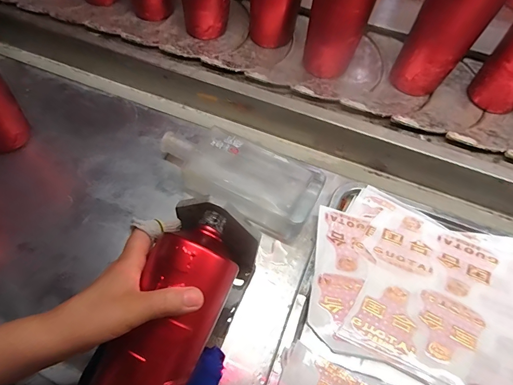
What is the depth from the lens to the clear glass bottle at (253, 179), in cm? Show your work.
Edge pixels: (161, 139), (313, 209)
Physical size across the line of sight ~ 22.9 cm
Apparent size = sqrt((313 - 161)**2 + (209 - 139)**2) = 167 px
Focal length ~ 350 px
Depth = focal length * physical size / apparent size = 350 * 22.9 / 167 = 48.0 cm
